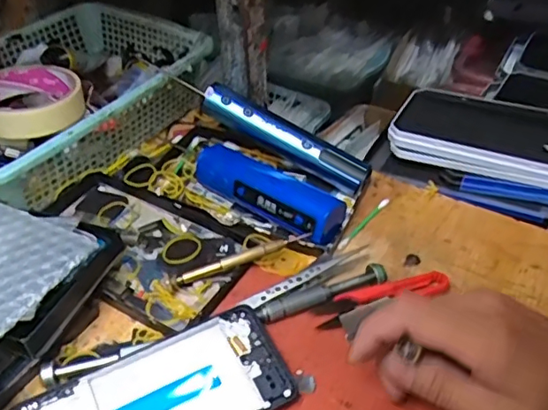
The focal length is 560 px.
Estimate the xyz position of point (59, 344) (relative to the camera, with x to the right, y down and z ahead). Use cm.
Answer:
(-14.2, 9.2, 37.1)

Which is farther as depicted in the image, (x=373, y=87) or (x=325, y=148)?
(x=373, y=87)

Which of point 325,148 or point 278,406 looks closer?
point 278,406

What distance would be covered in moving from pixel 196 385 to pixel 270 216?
0.150 meters

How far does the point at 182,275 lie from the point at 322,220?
0.355 ft

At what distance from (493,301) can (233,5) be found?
285mm

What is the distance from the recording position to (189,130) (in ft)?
1.787

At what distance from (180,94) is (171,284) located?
0.705ft

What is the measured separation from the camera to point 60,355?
1.195ft

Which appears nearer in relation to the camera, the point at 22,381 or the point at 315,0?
the point at 22,381

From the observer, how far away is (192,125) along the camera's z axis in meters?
0.550

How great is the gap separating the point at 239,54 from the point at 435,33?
1.509 feet

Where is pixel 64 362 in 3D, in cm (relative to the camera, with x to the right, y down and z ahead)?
(-13.6, 10.2, 36.2)

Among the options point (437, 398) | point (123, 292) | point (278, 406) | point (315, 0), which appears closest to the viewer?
point (437, 398)

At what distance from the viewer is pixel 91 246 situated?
358mm

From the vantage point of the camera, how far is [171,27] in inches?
21.73

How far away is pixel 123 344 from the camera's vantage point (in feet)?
1.220

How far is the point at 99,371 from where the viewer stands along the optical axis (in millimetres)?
340

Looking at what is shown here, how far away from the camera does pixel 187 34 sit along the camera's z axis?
544 mm

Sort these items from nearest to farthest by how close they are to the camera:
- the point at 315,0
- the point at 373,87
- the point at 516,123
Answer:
the point at 516,123, the point at 373,87, the point at 315,0

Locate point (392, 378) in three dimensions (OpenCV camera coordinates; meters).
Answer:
(0.065, 0.095, 0.305)

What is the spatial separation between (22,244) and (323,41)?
609 millimetres

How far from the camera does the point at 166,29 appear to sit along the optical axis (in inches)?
21.83
